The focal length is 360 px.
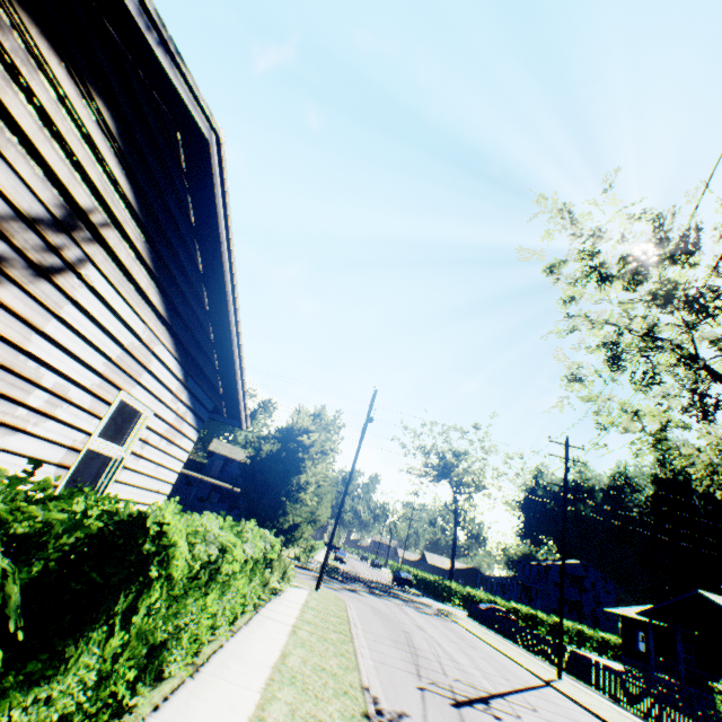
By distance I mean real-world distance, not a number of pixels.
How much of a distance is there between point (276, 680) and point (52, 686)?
532 centimetres

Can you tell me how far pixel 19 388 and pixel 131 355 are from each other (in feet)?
5.03

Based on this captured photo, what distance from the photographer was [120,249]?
445 cm

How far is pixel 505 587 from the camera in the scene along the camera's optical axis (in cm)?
6700

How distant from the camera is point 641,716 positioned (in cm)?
1439

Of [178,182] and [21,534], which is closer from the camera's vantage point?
[21,534]

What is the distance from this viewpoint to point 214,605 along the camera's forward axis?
6.68 metres

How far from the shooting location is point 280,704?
19.2 ft

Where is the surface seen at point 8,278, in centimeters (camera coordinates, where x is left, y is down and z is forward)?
(323, -76, 330)

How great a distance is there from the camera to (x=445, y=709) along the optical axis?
332 inches

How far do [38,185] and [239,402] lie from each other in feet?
18.9

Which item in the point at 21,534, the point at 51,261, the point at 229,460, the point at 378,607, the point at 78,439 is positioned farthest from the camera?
the point at 229,460

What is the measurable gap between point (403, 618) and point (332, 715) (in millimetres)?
16370

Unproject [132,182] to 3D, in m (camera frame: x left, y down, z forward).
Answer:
(2.74, -2.15, 4.33)

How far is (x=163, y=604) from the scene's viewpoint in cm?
452

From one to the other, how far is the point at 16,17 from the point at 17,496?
3.65 meters

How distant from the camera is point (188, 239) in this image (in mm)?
5699

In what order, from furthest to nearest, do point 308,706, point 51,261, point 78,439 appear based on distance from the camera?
point 308,706, point 78,439, point 51,261

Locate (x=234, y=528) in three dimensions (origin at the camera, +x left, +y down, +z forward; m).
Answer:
(2.42, 3.20, 6.89)

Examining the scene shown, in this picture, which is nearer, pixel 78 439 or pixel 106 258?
pixel 106 258

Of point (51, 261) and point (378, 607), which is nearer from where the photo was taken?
point (51, 261)

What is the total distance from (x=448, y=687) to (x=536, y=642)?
681 inches

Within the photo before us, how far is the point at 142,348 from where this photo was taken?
5379 mm
